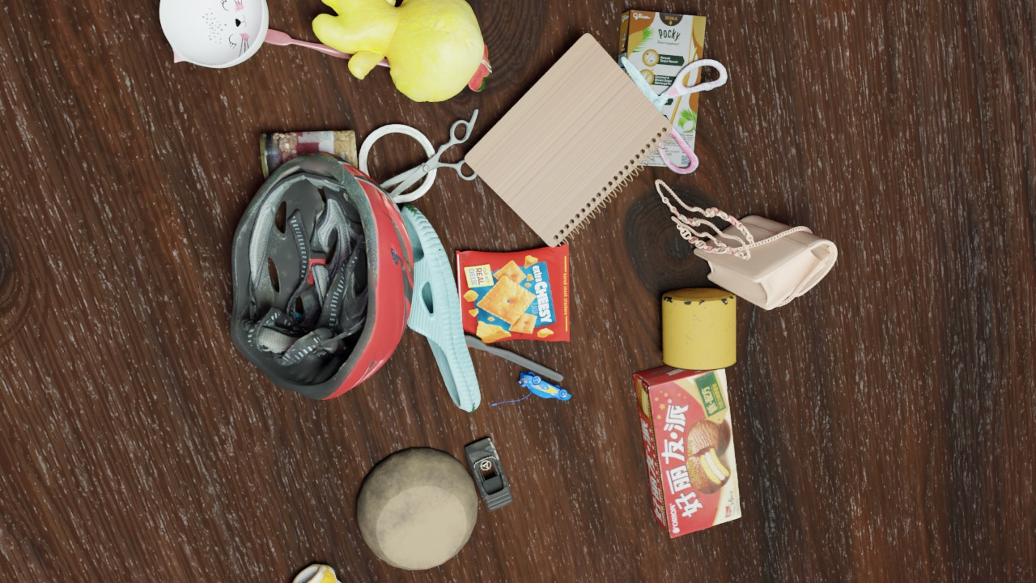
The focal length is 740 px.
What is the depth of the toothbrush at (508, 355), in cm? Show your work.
Opposite edges: (464, 338), (563, 378)
Physical span across the line of sight ≈ 14.0 cm
Apparent span = √((563 - 464)² + (378 - 338)²) = 107 px
Depth = focal length · physical span / apparent span = 740 · 14.0 / 107 = 96.8 cm
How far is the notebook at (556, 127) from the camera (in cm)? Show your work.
Opposite edges: (631, 79), (507, 205)
Physical span across the line of sight ≈ 21.6 cm
Apparent span = √((631 - 507)² + (205 - 79)²) = 177 px
Depth = focal length · physical span / apparent span = 740 · 21.6 / 177 = 90.3 cm
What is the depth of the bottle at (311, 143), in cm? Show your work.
Opposite edges: (260, 156), (356, 146)
Physical span across the line of sight ≈ 11.2 cm
Apparent span = √((356 - 260)² + (156 - 146)²) = 97 px
Depth = focal length · physical span / apparent span = 740 · 11.2 / 97 = 85.4 cm
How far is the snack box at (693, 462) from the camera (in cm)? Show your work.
Opposite edges: (668, 366), (693, 532)
Physical span across the line of sight ≈ 23.8 cm
Apparent span = √((693 - 668)² + (532 - 366)²) = 168 px
Depth = focal length · physical span / apparent span = 740 · 23.8 / 168 = 104.8 cm
